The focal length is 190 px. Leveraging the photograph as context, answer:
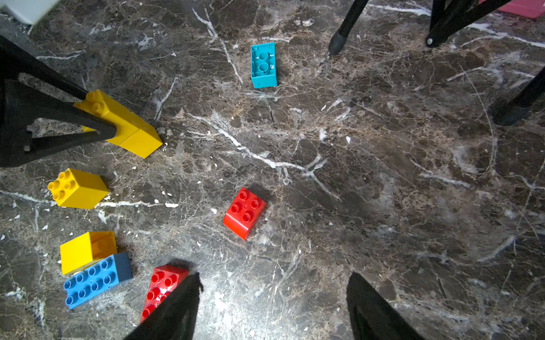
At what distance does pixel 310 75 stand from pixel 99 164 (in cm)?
32.1

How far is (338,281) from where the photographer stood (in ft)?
0.659

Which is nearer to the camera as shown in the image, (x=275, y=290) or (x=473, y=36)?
(x=275, y=290)

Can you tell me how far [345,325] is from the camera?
0.627ft

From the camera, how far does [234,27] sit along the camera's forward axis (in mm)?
296

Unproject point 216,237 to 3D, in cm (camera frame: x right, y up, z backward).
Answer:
(-6.4, -7.0, -22.9)

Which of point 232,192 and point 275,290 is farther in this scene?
point 232,192

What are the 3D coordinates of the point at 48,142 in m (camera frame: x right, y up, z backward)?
(-0.199, 0.028, -0.172)

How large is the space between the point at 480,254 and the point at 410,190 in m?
0.082

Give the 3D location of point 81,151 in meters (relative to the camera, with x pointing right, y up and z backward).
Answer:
(-0.281, 0.033, -0.284)

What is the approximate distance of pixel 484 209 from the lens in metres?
0.197

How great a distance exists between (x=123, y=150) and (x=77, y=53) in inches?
8.39

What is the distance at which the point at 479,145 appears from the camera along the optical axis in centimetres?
21.1

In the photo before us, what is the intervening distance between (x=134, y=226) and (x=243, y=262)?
5.87 inches

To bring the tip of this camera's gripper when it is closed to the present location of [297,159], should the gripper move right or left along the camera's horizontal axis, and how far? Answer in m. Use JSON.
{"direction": "right", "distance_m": 0.034}

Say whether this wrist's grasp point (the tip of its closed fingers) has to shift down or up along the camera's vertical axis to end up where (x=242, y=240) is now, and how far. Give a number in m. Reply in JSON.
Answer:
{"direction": "down", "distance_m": 0.021}

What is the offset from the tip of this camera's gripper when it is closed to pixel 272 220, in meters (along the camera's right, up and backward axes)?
(0.003, 0.000, -0.129)

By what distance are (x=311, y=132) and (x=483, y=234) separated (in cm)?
20.0

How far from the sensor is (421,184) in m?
0.210

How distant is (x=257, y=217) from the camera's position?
215 millimetres

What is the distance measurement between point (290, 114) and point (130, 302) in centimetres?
28.9

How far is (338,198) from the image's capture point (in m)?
0.219

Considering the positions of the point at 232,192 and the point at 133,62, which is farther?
the point at 133,62

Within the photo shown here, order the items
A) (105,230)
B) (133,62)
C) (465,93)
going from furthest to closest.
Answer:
(133,62)
(105,230)
(465,93)

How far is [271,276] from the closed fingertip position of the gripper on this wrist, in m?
0.128

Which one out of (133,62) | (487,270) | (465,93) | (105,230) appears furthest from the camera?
(133,62)

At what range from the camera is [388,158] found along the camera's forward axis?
221 mm
